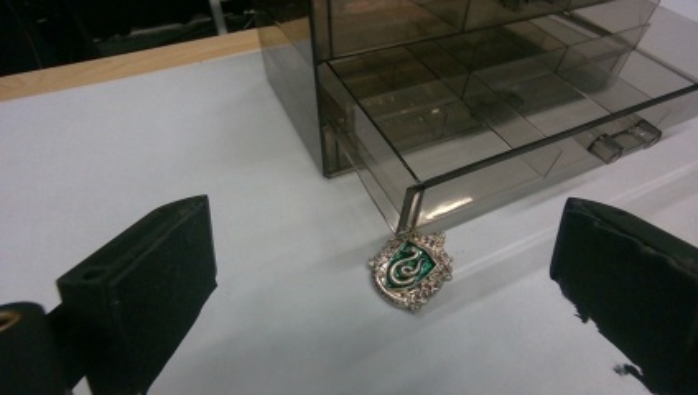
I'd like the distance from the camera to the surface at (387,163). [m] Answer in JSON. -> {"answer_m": 0.142}
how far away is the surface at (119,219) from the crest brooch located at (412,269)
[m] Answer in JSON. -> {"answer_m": 0.160}
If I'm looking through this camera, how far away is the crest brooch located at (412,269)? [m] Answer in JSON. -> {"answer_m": 0.162}
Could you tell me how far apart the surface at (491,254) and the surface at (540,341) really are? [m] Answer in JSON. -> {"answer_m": 0.044}
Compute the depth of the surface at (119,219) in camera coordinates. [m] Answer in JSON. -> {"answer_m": 0.195}
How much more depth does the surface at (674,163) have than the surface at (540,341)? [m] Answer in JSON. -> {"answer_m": 0.072}
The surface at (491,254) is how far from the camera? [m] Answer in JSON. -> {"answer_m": 0.178}
